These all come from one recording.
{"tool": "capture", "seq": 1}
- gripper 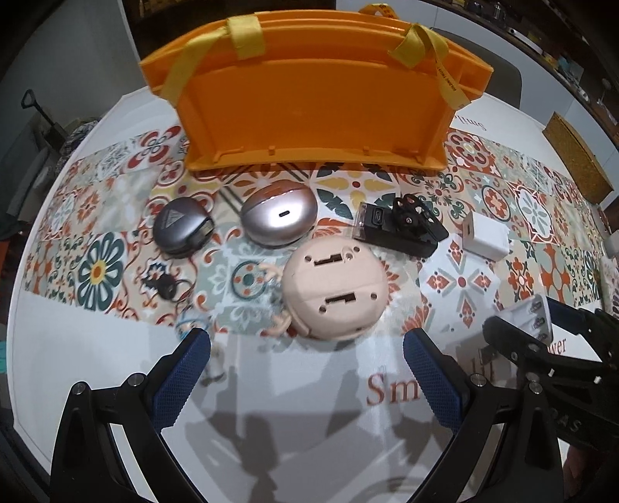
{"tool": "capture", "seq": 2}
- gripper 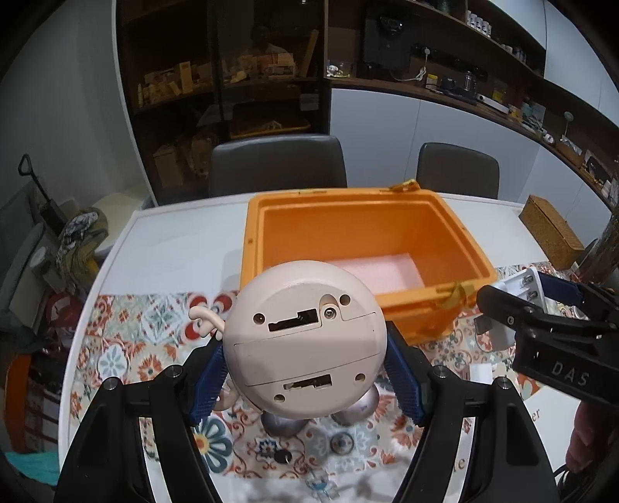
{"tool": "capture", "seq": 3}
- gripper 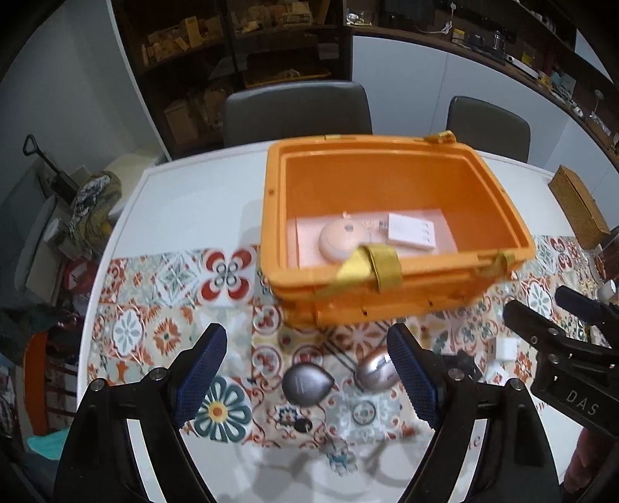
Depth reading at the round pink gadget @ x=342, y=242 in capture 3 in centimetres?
30.8 cm
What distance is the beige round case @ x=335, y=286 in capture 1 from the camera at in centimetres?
14.3 cm
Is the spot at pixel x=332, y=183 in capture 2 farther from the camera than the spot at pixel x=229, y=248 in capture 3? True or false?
True
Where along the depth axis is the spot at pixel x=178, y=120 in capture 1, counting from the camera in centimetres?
29.1 cm
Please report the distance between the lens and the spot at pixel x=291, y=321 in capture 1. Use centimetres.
14.5 cm
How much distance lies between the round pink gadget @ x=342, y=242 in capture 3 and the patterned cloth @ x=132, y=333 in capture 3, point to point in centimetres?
36.4 cm
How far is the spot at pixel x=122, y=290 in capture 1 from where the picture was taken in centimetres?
17.9 cm
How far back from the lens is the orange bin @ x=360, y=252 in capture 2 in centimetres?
40.4 cm
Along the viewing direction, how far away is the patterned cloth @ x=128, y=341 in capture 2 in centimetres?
31.0 cm
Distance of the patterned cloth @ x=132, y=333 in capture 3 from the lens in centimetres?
30.2 cm
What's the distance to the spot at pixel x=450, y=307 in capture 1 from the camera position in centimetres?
17.1 cm
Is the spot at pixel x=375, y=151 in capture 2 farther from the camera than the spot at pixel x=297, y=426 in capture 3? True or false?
True
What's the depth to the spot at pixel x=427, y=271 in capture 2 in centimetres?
36.6 cm
